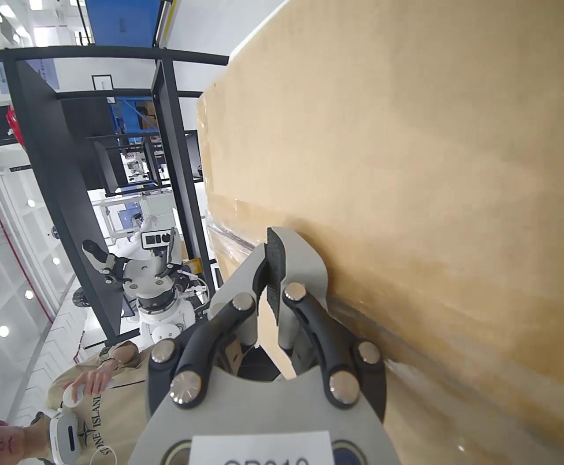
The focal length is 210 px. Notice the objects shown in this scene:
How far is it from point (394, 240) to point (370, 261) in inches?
0.60

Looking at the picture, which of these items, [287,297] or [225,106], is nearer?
[287,297]

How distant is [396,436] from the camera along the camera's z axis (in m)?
0.098

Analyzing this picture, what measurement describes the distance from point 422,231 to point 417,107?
0.040 meters

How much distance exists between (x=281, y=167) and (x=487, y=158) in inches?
3.67

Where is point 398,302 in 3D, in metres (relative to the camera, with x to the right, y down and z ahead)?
(0.050, 0.029, 0.085)

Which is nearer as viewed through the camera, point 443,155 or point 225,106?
point 443,155

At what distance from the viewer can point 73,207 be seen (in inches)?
21.72

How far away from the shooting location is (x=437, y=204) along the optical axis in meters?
0.066

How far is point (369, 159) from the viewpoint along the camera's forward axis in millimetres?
82

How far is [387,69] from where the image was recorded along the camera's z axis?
0.224 feet

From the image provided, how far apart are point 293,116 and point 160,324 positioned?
1.390 feet

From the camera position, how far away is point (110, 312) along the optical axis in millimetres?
607

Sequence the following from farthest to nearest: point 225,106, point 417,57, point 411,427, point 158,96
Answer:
1. point 158,96
2. point 225,106
3. point 411,427
4. point 417,57

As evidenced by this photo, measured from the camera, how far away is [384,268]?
87mm

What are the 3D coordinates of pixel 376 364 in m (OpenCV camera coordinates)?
(0.032, 0.042, 0.067)

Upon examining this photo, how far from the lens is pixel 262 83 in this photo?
0.119 metres

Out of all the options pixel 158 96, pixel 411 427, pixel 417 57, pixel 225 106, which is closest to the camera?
pixel 417 57

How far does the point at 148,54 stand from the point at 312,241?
1.889 ft

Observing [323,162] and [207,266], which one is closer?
[323,162]

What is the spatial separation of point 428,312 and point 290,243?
0.060 meters

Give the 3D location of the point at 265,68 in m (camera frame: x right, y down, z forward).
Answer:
(-0.006, -0.091, 0.115)

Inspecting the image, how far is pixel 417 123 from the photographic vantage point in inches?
2.57
